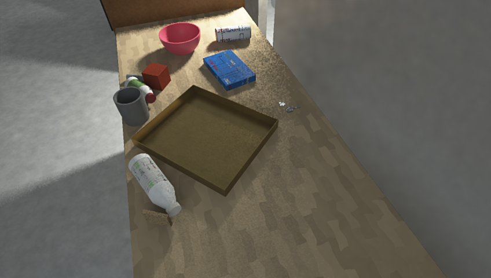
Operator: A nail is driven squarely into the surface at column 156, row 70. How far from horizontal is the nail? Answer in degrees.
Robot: 90 degrees
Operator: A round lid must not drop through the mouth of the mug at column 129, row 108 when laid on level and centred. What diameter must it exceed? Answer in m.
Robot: 0.07m
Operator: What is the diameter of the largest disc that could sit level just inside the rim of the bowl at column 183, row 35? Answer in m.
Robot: 0.14m
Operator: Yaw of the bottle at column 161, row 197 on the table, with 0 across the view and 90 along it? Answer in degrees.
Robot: 50 degrees
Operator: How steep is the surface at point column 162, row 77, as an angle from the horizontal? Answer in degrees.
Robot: 90 degrees
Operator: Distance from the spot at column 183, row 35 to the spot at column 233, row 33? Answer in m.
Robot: 0.19m
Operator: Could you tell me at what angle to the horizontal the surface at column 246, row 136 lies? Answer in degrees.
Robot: 0 degrees
